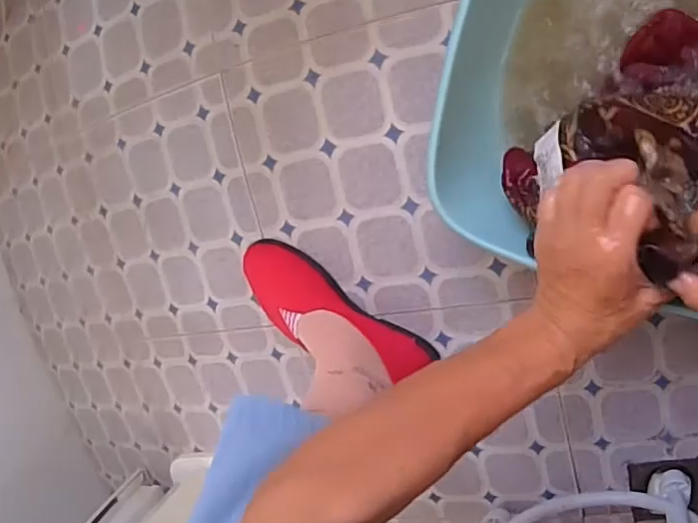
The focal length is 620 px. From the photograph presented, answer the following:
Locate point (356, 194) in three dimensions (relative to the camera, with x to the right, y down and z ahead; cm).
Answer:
(0.7, -6.9, 64.1)

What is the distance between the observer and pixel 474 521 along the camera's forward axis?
0.729m

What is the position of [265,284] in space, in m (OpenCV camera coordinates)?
(-0.095, 0.025, 0.687)

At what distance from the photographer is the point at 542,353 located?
1.264ft

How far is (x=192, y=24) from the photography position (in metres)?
0.654

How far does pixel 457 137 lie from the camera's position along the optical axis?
18.69 inches

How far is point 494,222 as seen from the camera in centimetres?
49.3

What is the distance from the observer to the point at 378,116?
23.62 inches

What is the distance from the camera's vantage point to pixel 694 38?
0.410 m

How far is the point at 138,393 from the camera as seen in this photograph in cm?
91.7

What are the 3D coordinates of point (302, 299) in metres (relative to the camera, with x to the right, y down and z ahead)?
(-0.052, 0.040, 0.665)

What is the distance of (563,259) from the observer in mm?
386
